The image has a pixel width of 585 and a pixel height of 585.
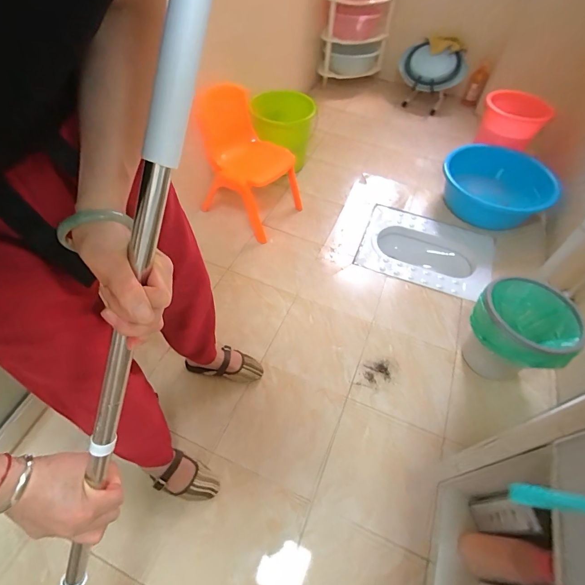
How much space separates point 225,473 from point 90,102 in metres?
0.89

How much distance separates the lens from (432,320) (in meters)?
1.24

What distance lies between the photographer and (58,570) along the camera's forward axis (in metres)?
0.76

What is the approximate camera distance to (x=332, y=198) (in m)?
1.71

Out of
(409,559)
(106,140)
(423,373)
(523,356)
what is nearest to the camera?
(106,140)

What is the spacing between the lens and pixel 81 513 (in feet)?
1.16

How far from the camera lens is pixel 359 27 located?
191.6cm

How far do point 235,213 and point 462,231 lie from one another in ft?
3.48

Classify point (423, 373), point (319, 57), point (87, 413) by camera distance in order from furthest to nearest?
point (319, 57) → point (423, 373) → point (87, 413)

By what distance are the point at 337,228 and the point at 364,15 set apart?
1.36 m

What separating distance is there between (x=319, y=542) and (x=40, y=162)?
949mm

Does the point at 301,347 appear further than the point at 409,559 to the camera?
Yes

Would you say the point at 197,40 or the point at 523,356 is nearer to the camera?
the point at 197,40

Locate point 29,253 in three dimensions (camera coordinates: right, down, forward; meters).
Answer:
(-0.320, -0.047, 0.406)

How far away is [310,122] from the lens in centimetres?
162.3

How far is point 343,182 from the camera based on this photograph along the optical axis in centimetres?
180.4

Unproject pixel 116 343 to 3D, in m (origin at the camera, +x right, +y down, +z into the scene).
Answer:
(-0.167, 0.049, 0.317)

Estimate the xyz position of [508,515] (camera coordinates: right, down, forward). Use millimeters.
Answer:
(320, 329, 484)

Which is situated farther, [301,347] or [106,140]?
[301,347]

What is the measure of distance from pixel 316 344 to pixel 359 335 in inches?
6.36

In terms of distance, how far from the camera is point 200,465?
0.90 metres

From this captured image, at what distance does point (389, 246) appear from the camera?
159.6cm

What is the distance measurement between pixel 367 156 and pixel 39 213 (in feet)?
6.31
